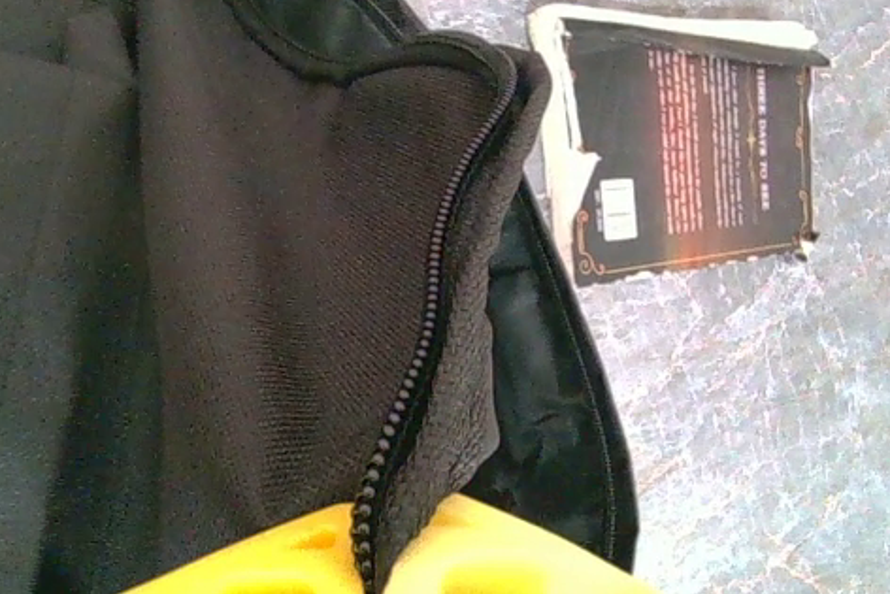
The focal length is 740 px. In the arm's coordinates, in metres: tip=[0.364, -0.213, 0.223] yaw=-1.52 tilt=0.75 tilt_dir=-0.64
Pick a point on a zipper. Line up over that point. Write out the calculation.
Zipper: pixel (366, 506)
Where the gripper would land: (97, 394)
Gap right in the image ~ -0.009 m (measured parallel to the ground, though from here the point appears right of the landing spot)
Gap up in the image ~ 0.005 m (measured parallel to the ground, though from here the point appears below the landing spot)
Image right, in the arm's axes = (cos(yaw), sin(yaw)) = (cos(-1.52), sin(-1.52)) = (0.051, -0.999)
Image up, in the arm's axes = (-sin(yaw), cos(yaw)) = (0.999, 0.051)
Move = gap right * image right + gap up * image up = -0.009 * (0.051, -0.999) + 0.005 * (0.999, 0.051) = (0.005, 0.009) m
Goal = tip + move = (0.364, -0.213) + (0.005, 0.009) = (0.369, -0.204) m
Length of the move = sqrt(0.005**2 + 0.009**2) = 0.010 m
Lined up already (within 0.02 m)? 0.010 < 0.02, so yes
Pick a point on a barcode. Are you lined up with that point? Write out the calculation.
Barcode: pixel (617, 195)
Where the gripper would land: (97, 394)
Gap right in the image ~ 0.256 m
Gap up in the image ~ 0.091 m
Image right, in the arm's axes = (cos(yaw), sin(yaw)) = (cos(-1.52), sin(-1.52)) = (0.051, -0.999)
Image up, in the arm's axes = (-sin(yaw), cos(yaw)) = (0.999, 0.051)
Move = gap right * image right + gap up * image up = 0.256 * (0.051, -0.999) + 0.091 * (0.999, 0.051) = (0.104, -0.251) m
Goal = tip + move = (0.364, -0.213) + (0.104, -0.251) = (0.468, -0.464) m
Length of the move = sqrt(0.104**2 + (-0.251)**2) = 0.272 m
Lined up (within 0.02 m)? 0.272 >= 0.02, so no
